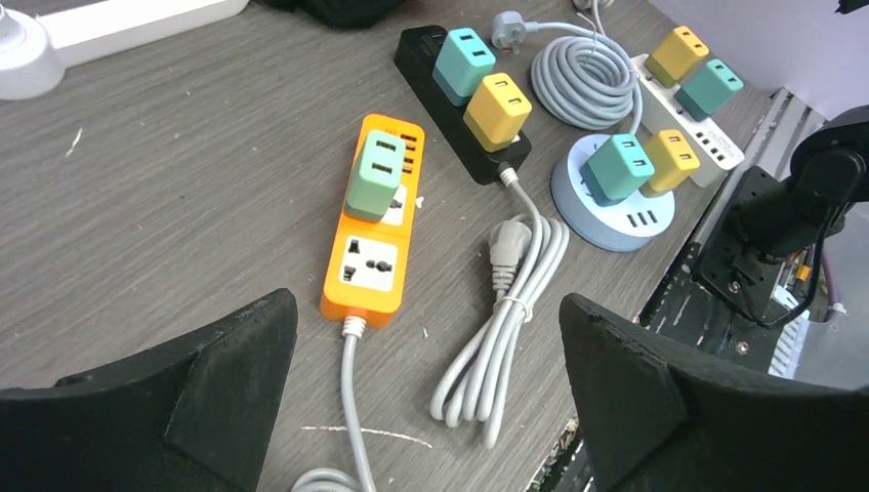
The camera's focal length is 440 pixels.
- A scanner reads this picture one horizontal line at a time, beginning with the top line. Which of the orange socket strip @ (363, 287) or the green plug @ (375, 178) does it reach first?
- the green plug
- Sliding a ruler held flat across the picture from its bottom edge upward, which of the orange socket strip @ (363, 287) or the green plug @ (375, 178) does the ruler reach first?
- the orange socket strip
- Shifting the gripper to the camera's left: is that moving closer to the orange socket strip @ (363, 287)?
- yes
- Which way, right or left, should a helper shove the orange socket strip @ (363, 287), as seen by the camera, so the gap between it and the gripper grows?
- left
